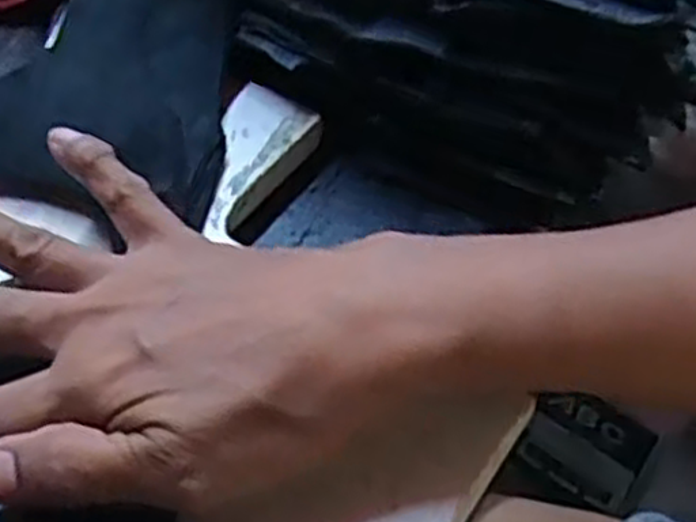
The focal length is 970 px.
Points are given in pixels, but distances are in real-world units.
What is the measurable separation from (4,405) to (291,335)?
0.086 meters

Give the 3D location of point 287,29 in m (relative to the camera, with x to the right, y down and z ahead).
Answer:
(-0.025, -0.095, 0.394)

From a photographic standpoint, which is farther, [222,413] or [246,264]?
[246,264]

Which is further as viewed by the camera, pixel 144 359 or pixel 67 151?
pixel 67 151

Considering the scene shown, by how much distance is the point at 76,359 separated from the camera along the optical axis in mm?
275

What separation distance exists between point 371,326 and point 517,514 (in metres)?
0.157

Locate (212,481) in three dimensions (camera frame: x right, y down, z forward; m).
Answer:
(-0.036, 0.059, 0.263)

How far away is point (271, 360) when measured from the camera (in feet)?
0.873

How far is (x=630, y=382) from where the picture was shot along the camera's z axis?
12.12 inches

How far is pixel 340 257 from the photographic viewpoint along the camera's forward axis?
0.286 metres

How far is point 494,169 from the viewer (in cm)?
37.8

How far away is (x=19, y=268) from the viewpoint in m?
0.305

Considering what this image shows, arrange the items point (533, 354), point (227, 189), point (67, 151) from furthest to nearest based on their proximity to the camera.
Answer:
point (227, 189), point (67, 151), point (533, 354)

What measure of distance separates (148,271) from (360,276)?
0.221ft

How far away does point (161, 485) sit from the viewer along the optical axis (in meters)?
0.261

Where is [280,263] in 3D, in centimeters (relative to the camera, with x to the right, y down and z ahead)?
(-2.0, 0.1, 28.8)

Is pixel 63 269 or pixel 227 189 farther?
pixel 227 189

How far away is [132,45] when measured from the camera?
15.86 inches

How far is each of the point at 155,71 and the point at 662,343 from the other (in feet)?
0.740

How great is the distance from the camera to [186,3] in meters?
0.406

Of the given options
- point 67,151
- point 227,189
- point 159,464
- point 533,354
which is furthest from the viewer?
point 227,189

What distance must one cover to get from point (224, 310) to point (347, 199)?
13.9cm
